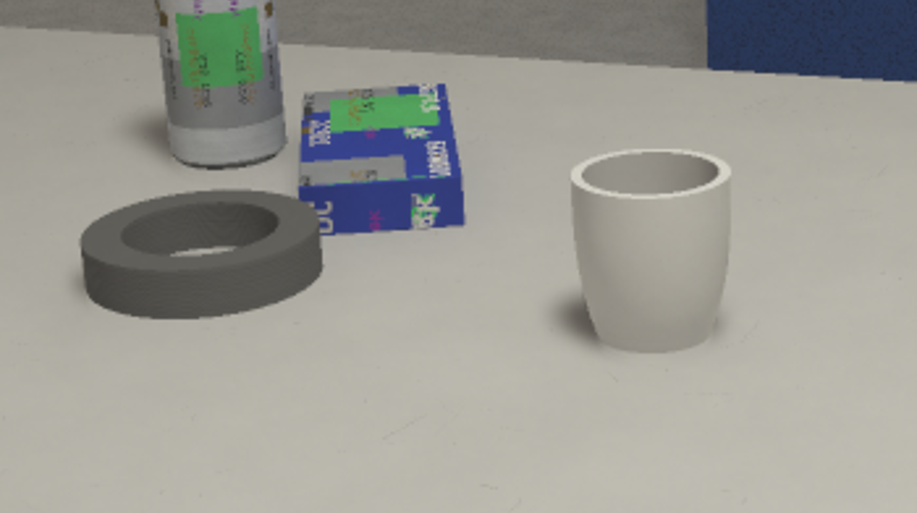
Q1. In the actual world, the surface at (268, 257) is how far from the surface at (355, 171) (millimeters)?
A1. 115

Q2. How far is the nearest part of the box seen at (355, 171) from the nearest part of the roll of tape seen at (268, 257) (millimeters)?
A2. 7

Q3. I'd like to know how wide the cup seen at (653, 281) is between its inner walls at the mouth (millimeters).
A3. 58

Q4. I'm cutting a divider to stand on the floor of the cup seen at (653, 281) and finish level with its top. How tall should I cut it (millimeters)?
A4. 65

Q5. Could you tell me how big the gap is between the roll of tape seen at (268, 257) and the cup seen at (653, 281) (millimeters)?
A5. 141

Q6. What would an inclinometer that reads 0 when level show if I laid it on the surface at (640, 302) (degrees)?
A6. 81

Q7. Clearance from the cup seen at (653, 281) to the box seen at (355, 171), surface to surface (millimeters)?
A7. 138

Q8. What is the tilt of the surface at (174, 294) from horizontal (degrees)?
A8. 90

